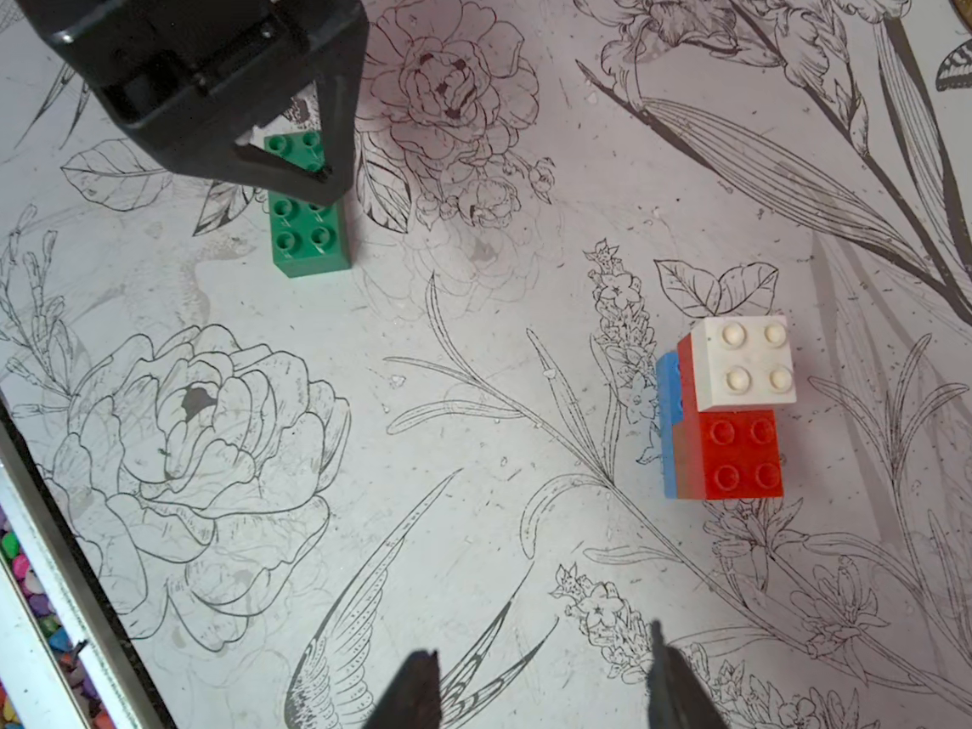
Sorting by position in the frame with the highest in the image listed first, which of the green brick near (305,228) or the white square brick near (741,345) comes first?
the green brick
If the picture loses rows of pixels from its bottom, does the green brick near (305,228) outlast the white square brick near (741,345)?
yes
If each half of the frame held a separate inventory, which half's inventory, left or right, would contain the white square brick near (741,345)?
right
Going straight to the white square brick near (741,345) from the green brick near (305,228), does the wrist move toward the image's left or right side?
right
